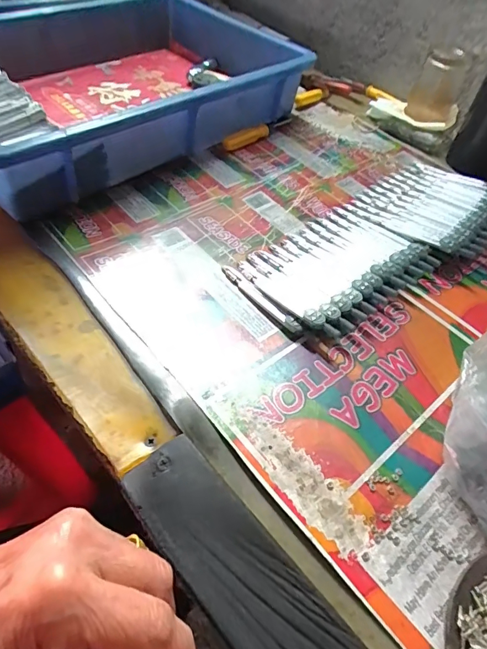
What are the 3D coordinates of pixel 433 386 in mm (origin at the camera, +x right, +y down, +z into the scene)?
(147, 48, 333)

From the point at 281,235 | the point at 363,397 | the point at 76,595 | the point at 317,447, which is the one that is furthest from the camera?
the point at 281,235

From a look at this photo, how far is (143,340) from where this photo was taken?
0.33 metres

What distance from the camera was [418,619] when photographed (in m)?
0.23

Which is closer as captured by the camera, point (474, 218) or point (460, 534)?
point (460, 534)

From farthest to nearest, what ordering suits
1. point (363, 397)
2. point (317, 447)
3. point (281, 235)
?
point (281, 235) > point (363, 397) > point (317, 447)

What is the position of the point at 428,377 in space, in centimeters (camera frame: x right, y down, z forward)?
(14.5, 4.2, 33.8)

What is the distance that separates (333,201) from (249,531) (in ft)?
1.16

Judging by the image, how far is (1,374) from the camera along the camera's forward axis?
394 millimetres

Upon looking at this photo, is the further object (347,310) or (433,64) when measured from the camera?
(433,64)

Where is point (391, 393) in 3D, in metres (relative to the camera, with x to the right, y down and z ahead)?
(0.113, 0.053, 0.326)

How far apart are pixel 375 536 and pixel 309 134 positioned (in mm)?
480

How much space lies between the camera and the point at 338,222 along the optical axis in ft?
1.45

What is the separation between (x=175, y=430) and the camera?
0.29 m

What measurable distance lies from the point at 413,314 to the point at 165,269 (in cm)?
22.1

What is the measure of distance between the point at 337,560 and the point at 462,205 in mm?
382

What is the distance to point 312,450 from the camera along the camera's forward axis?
0.29 metres

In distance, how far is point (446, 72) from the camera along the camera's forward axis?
537mm

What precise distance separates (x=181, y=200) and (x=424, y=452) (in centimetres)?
32.3

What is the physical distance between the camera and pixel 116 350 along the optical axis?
0.32 meters

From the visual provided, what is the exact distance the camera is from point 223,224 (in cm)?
42.9

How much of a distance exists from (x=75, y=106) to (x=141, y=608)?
54.2cm
